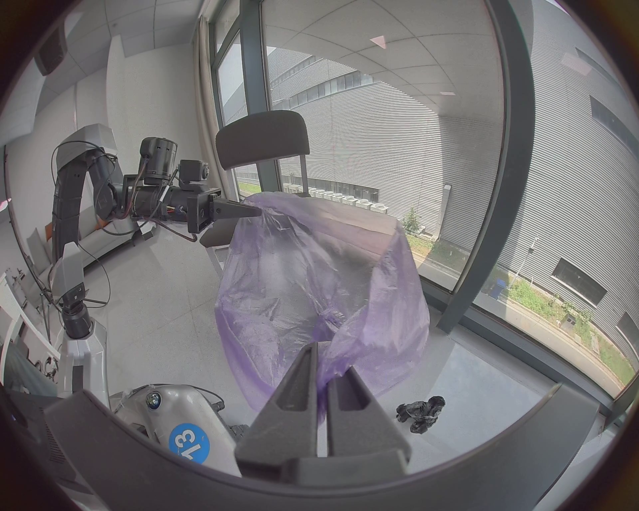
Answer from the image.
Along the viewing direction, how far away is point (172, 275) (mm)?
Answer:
1031 millimeters
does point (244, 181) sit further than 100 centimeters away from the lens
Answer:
yes
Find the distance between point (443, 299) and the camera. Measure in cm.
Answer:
63.1 centimeters
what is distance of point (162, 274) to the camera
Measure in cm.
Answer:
105.8 centimeters
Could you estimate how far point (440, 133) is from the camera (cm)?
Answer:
43.0 centimeters
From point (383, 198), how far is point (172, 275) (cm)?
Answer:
146.1 centimeters
